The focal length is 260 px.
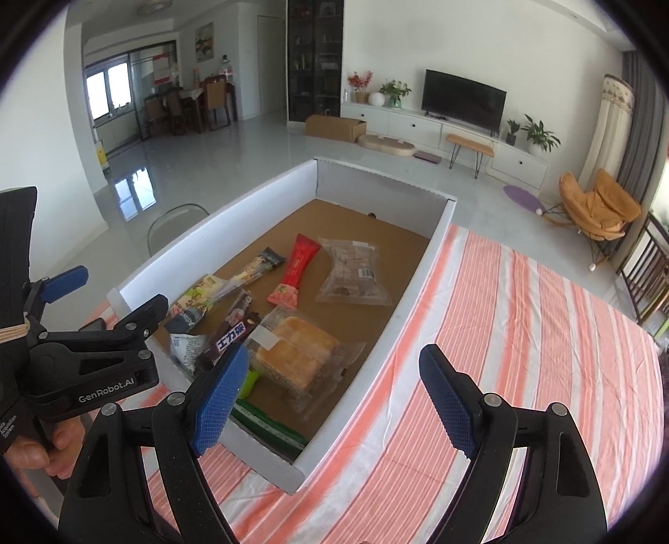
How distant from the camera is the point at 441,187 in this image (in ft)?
6.03

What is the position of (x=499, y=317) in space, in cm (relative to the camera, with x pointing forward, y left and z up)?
(34.5, -26.8, -6.5)

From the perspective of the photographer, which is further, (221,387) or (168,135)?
(168,135)

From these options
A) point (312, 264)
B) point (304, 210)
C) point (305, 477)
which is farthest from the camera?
point (304, 210)

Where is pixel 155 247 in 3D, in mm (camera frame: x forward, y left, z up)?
(655, 541, 89)

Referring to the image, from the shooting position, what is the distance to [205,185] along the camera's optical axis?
190.8cm

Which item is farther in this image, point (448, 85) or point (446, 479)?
point (448, 85)

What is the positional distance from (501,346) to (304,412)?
28.7 cm

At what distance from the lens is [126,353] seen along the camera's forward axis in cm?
11.1

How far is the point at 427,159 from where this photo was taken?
7.262 ft

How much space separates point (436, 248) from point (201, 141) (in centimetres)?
367.2

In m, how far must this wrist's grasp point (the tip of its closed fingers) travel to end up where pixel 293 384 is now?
0.15

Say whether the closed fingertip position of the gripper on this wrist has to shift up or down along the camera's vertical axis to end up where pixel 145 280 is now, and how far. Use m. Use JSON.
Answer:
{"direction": "up", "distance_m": 0.031}

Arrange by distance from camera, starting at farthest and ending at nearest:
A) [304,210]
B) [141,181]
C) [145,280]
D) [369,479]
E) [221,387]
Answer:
[141,181]
[304,210]
[145,280]
[369,479]
[221,387]

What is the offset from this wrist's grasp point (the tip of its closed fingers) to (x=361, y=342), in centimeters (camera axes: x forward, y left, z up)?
(18.6, -3.6, -4.5)

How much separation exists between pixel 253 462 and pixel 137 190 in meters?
2.86

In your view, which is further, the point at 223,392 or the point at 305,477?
the point at 305,477

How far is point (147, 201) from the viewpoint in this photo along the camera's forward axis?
1804mm

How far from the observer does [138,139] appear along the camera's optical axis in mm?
3171

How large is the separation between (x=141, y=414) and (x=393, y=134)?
2.94 meters

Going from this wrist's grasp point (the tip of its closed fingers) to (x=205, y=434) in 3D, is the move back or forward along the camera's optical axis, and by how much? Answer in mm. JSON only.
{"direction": "back", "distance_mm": 65}

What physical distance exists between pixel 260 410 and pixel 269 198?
1.121ft

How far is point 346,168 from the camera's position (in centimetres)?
48.0

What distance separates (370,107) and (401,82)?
47.0 cm

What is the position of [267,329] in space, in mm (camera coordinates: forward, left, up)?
(287, 74, -61)

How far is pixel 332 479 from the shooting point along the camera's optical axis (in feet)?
0.66

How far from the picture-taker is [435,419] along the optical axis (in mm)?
245
